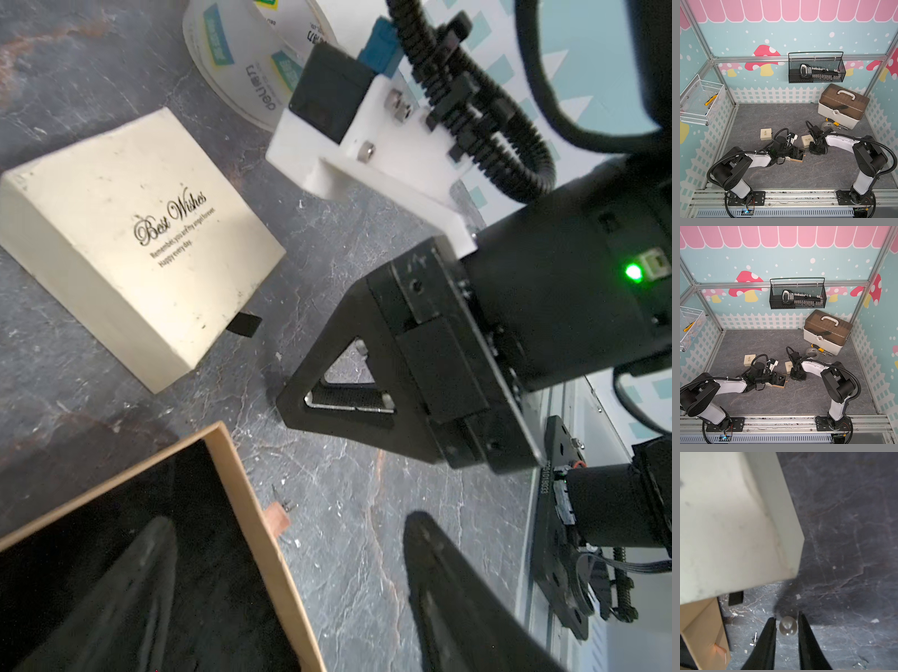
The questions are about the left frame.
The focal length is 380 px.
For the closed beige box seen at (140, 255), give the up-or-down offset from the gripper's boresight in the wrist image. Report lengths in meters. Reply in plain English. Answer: I'd say 0.050 m up.
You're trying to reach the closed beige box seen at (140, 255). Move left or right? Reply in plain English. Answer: I'd say left.
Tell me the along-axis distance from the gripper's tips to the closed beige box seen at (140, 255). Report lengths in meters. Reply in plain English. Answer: Something like 0.064 m.
